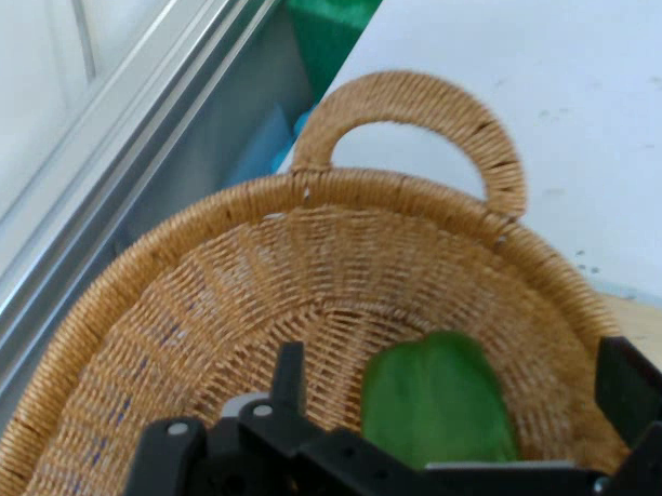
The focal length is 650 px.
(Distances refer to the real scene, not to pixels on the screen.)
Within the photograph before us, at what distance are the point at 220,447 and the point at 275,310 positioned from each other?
0.774ft

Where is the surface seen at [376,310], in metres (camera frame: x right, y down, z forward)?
(0.025, 0.034, 0.352)

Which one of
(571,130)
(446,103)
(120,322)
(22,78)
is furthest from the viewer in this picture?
(22,78)

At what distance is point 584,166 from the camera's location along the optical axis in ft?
1.260

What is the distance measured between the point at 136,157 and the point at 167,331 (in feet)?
0.583

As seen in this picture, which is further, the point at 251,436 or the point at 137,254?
the point at 137,254

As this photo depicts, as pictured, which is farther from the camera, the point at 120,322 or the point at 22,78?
the point at 22,78

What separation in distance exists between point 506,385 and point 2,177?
372 mm

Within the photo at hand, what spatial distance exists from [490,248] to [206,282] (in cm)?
14.6

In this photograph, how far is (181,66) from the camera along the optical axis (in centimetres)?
50.4

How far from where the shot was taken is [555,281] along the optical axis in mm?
280

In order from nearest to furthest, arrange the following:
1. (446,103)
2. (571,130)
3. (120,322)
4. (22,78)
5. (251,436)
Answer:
(251,436) < (446,103) < (120,322) < (571,130) < (22,78)

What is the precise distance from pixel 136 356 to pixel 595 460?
220mm

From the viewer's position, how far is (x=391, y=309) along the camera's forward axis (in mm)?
351

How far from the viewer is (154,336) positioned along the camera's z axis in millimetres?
339

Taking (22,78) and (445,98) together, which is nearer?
(445,98)

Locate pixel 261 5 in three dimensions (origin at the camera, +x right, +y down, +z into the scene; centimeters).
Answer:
(-6.3, -21.8, 59.2)

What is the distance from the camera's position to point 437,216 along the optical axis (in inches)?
12.20

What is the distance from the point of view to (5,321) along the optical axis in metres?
0.428

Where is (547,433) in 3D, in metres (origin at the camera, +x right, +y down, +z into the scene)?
(0.098, 0.084, 0.299)

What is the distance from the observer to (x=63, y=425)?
310 millimetres

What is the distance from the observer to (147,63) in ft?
1.670

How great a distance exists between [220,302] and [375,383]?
0.108 meters
